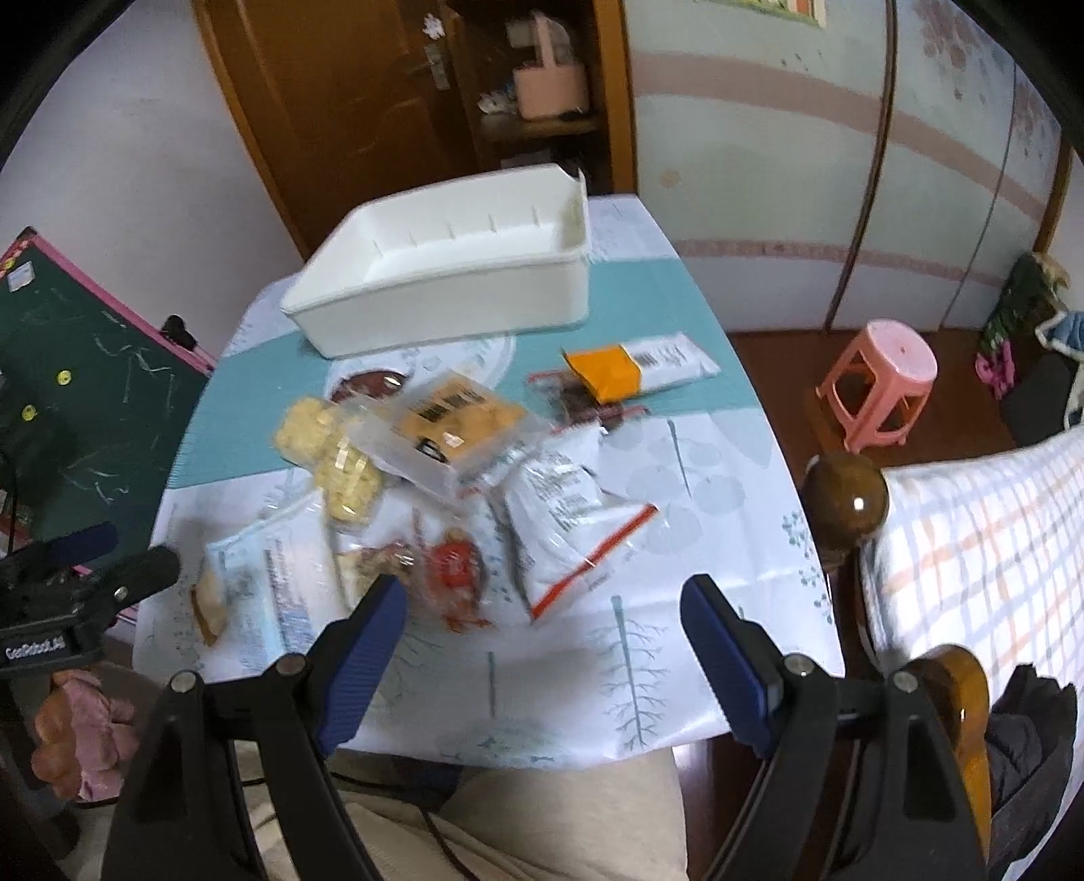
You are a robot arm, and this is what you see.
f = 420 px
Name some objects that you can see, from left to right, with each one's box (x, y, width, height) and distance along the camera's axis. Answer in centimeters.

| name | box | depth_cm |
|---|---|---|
| white plastic snack bag | [206, 490, 143, 184] | 23.1 |
| yellow snack packet | [272, 397, 69, 73] | 32.3 |
| white plastic bin | [281, 165, 308, 193] | 47.0 |
| yellow snack packet | [313, 436, 70, 90] | 28.0 |
| white plastic snack bag | [503, 423, 154, 198] | 21.5 |
| orange and white packet | [565, 333, 155, 71] | 28.0 |
| white plastic snack bag | [621, 333, 99, 60] | 29.7 |

